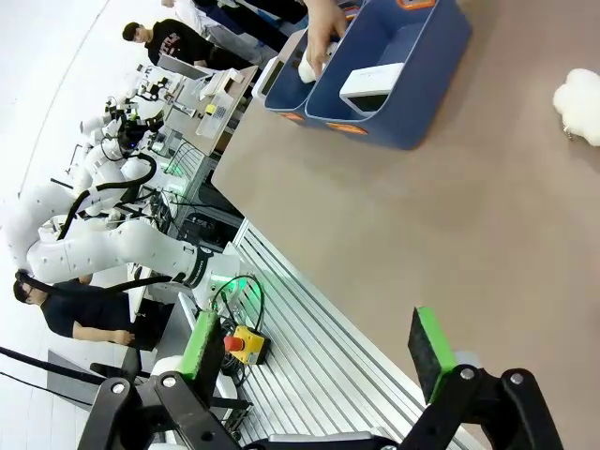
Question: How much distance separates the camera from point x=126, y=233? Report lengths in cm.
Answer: ~80 cm

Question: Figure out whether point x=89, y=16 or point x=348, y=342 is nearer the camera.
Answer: point x=348, y=342

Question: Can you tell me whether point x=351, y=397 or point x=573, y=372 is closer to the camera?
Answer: point x=573, y=372

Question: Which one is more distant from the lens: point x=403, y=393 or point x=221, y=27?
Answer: point x=221, y=27

